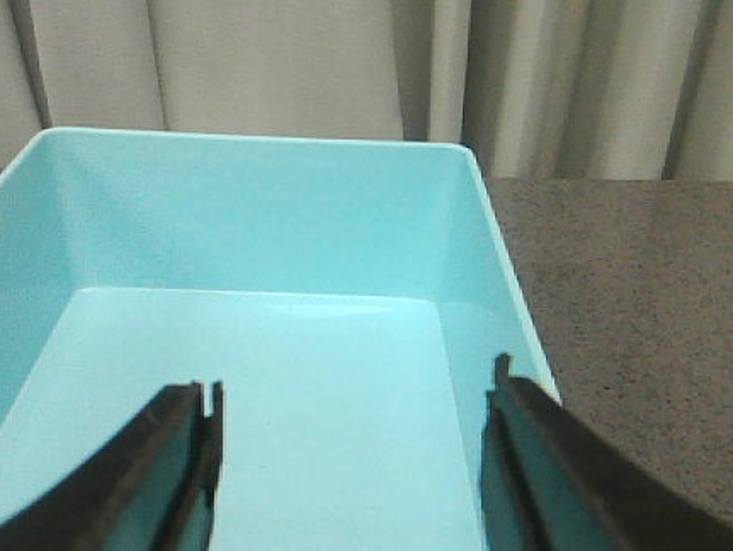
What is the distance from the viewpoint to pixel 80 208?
47.1 cm

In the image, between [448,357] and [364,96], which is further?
[364,96]

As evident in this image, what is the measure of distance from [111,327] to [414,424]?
0.589 ft

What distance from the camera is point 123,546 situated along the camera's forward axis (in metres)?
0.08

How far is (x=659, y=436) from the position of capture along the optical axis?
419 millimetres

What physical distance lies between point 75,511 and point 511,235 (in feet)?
1.74

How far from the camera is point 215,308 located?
487 millimetres

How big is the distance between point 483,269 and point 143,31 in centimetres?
34.6

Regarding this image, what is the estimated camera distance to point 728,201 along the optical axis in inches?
25.81

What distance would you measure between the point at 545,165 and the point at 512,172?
0.03m

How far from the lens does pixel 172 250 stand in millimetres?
487

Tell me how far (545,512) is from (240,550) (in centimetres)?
27.1

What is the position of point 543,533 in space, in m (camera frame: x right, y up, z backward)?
(0.020, -0.029, -0.096)

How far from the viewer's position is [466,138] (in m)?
0.70

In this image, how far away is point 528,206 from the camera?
63.5 centimetres

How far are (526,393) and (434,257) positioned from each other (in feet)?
1.25

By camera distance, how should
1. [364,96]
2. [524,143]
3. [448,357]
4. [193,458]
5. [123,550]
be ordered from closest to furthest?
[123,550], [193,458], [448,357], [364,96], [524,143]

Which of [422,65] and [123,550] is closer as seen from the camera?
[123,550]

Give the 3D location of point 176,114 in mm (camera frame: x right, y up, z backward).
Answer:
(-148, 125, -640)

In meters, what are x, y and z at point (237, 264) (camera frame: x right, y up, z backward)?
(-0.077, 0.007, -0.492)

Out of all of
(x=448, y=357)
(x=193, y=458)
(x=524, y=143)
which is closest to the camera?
(x=193, y=458)

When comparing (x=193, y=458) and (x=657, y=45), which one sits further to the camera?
(x=657, y=45)

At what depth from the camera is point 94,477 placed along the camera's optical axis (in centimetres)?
8.8
